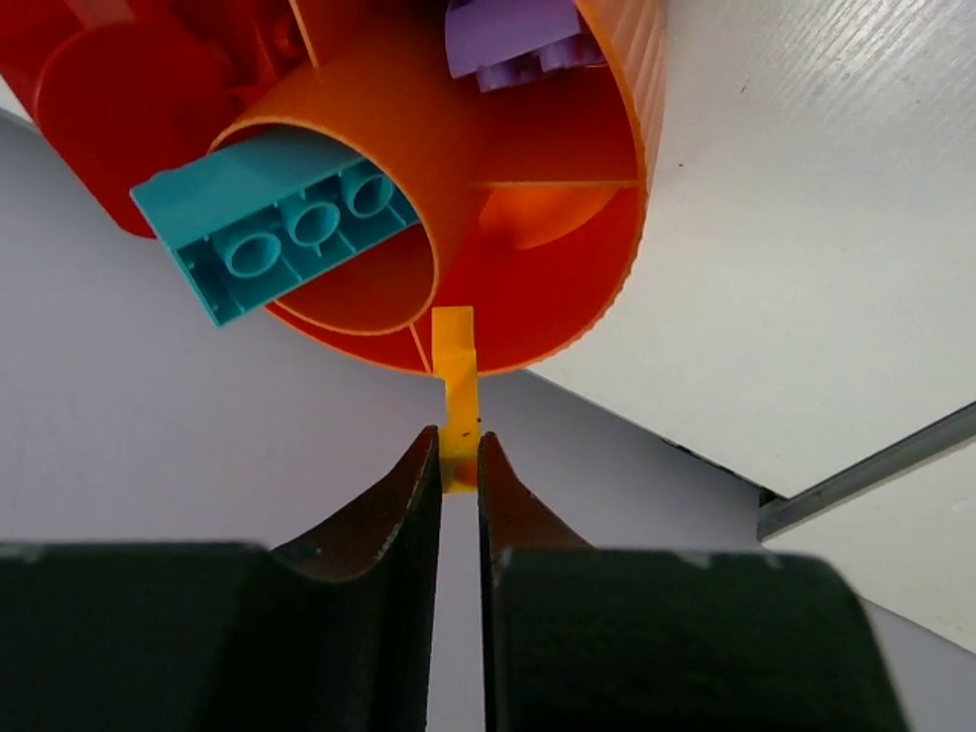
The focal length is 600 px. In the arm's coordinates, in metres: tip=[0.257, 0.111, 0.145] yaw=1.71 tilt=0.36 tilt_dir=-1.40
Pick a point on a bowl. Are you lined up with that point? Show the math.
Bowl: at (565, 260)
Spot straight below the gripper: (585, 187)
Error right in the image ≈ 0.001 m
Error up in the image ≈ -0.015 m
Image right, in the arm's axes = (cos(yaw), sin(yaw)) = (cos(1.71), sin(1.71)) = (-0.139, 0.990)
Image up, in the arm's axes = (-sin(yaw), cos(yaw)) = (-0.990, -0.139)
Move = error right · image right + error up · image up = 0.001 · (-0.139, 0.990) + (-0.015) · (-0.990, -0.139) = (0.015, 0.003) m
Target = tip + move = (0.257, 0.111) + (0.015, 0.003) = (0.272, 0.114) m
Distance to move = √(0.015² + 0.003²) = 0.015 m
Lined up (within 0.02 m)? 0.015 < 0.02, so yes
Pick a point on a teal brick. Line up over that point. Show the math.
Teal brick: at (282, 235)
Spot straight below the gripper: (585, 187)
Error right in the image ≈ -0.055 m
Error up in the image ≈ 0.034 m (as if seen from straight overhead; perspective puts the point's pixel below the landing spot)
Image right, in the arm's axes = (cos(yaw), sin(yaw)) = (cos(1.71), sin(1.71)) = (-0.139, 0.990)
Image up, in the arm's axes = (-sin(yaw), cos(yaw)) = (-0.990, -0.139)
Move = error right · image right + error up · image up = -0.055 · (-0.139, 0.990) + 0.034 · (-0.990, -0.139) = (-0.026, -0.059) m
Target = tip + move = (0.257, 0.111) + (-0.026, -0.059) = (0.231, 0.052) m
Distance to move = √((-0.026)² + (-0.059)²) = 0.064 m
Lined up before moving (within 0.02 m)? 0.064 ≥ 0.02, so no
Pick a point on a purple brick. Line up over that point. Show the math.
Purple brick: at (511, 34)
Spot straight below the gripper: (585, 187)
Error right in the image ≈ -0.009 m
Error up in the image ≈ 0.074 m
Image right, in the arm's axes = (cos(yaw), sin(yaw)) = (cos(1.71), sin(1.71)) = (-0.139, 0.990)
Image up, in the arm's axes = (-sin(yaw), cos(yaw)) = (-0.990, -0.139)
Move = error right · image right + error up · image up = -0.009 · (-0.139, 0.990) + 0.074 · (-0.990, -0.139) = (-0.072, -0.019) m
Target = tip + move = (0.257, 0.111) + (-0.072, -0.019) = (0.185, 0.092) m
Distance to move = √((-0.072)² + (-0.019)²) = 0.074 m
Lined up before moving (within 0.02 m)? 0.074 ≥ 0.02, so no
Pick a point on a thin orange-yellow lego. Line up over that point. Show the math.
Thin orange-yellow lego: at (455, 374)
Spot straight below the gripper: (585, 187)
Error right in the image ≈ -0.002 m
Error up in the image ≈ 0.021 m (as if seen from straight overhead; perspective puts the point's pixel below the landing spot)
Image right, in the arm's axes = (cos(yaw), sin(yaw)) = (cos(1.71), sin(1.71)) = (-0.139, 0.990)
Image up, in the arm's axes = (-sin(yaw), cos(yaw)) = (-0.990, -0.139)
Move = error right · image right + error up · image up = -0.002 · (-0.139, 0.990) + 0.021 · (-0.990, -0.139) = (-0.021, -0.005) m
Target = tip + move = (0.257, 0.111) + (-0.021, -0.005) = (0.236, 0.106) m
Distance to move = √((-0.021)² + (-0.005)²) = 0.022 m
Lined up before moving (within 0.02 m)? 0.022 ≥ 0.02, so no
